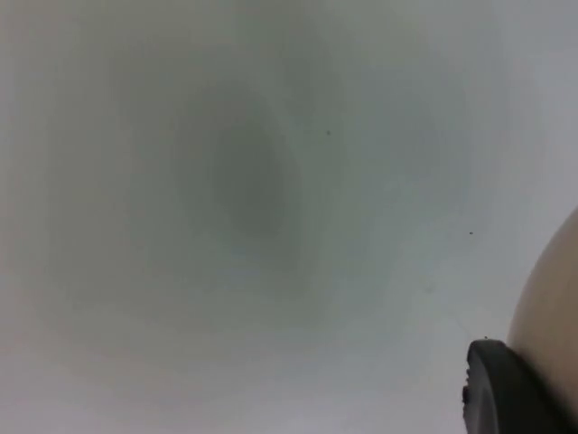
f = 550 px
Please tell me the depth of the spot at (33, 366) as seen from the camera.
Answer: 23.8 cm
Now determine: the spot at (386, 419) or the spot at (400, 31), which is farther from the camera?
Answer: the spot at (400, 31)
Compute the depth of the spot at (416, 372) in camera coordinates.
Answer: 31.2 cm
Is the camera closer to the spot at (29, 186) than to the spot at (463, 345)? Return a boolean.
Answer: true
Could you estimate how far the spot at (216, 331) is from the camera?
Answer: 27.1 cm
